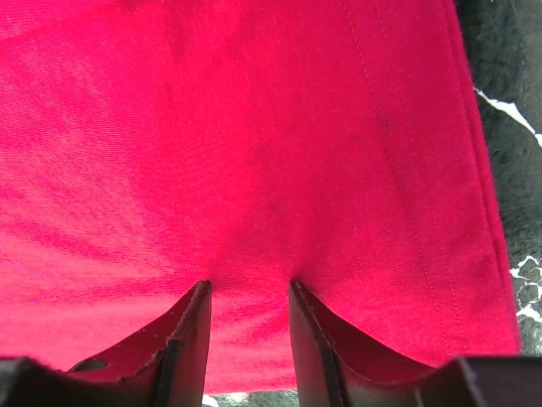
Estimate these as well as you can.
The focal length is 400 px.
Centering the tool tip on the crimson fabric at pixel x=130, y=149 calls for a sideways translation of 3.8 cm to the left.
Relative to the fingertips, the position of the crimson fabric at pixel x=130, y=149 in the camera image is higher.
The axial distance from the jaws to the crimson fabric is 2.4 cm.
